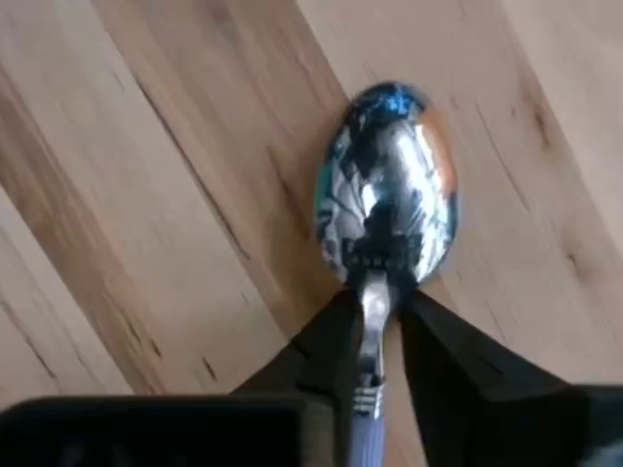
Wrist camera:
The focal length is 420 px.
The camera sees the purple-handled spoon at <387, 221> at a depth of 91 millimeters.
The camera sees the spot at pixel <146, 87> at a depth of 105 millimeters.
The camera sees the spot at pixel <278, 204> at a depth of 106 millimeters.
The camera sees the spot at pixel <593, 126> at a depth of 99 millimeters.
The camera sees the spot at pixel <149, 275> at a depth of 111 millimeters.
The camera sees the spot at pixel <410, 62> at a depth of 100 millimeters.
